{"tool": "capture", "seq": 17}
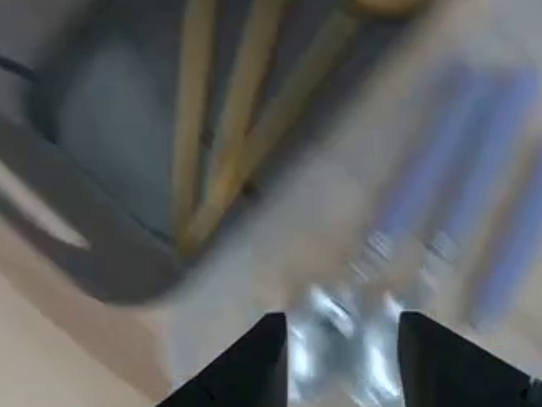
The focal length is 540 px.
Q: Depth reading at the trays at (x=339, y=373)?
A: 0.236m.
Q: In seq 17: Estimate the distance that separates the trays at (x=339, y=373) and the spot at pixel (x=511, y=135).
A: 0.131m.
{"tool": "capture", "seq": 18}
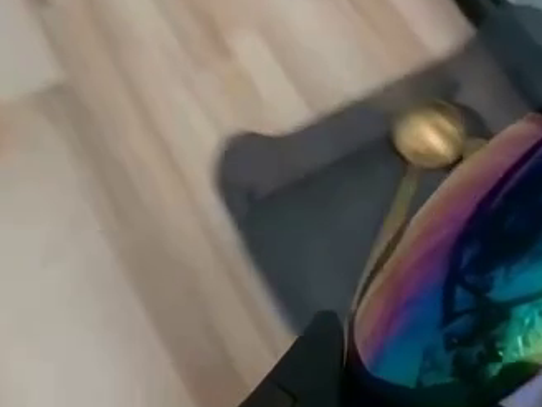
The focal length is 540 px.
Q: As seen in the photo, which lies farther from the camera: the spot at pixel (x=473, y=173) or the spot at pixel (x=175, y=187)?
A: The spot at pixel (x=175, y=187).
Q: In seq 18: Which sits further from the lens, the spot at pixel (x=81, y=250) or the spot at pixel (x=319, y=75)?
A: The spot at pixel (x=319, y=75).
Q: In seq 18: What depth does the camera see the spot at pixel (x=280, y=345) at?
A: 0.287m.
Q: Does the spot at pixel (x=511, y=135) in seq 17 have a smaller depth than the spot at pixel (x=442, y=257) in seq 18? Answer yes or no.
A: No.
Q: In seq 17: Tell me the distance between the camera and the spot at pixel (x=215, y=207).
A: 0.247m.
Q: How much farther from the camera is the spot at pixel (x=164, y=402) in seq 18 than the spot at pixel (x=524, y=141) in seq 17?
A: 0.038m.
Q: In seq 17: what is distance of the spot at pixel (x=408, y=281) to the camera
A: 0.238m.
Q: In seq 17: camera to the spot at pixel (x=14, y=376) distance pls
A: 0.253m.
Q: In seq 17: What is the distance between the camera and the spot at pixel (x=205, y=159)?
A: 0.248m.
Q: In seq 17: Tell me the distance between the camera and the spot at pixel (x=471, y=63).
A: 0.238m.
